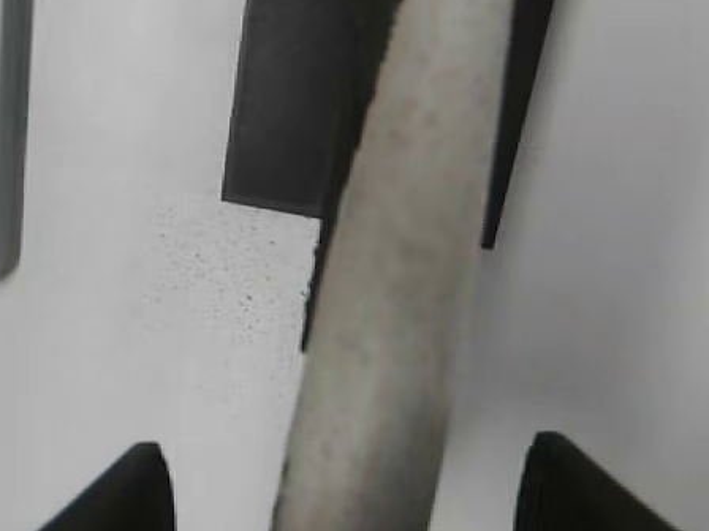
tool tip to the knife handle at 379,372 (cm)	5
